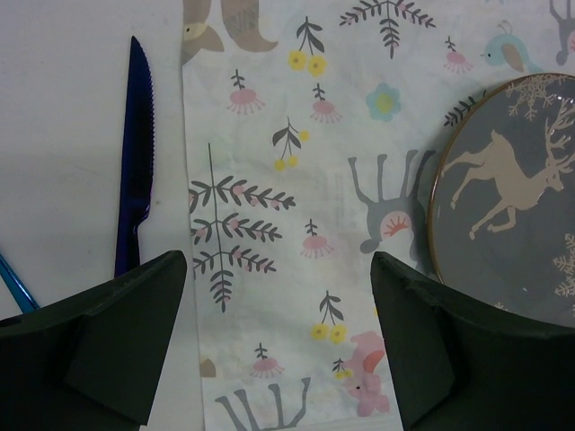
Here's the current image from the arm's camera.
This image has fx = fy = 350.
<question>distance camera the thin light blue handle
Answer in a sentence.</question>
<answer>The estimated depth of the thin light blue handle from the camera is 227mm.</answer>
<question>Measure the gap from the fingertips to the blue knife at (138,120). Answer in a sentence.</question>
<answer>The gap from the gripper tips to the blue knife at (138,120) is around 147mm.</answer>
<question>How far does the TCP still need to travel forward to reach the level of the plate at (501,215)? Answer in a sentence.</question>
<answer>To be level with the plate, the gripper must still advance 99mm.</answer>
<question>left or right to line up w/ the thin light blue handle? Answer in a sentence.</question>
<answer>In the photo, the thin light blue handle is found to the left of the gripper.</answer>
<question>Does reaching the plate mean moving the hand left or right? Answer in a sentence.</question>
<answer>From the hand's current position, the plate is to the right.</answer>
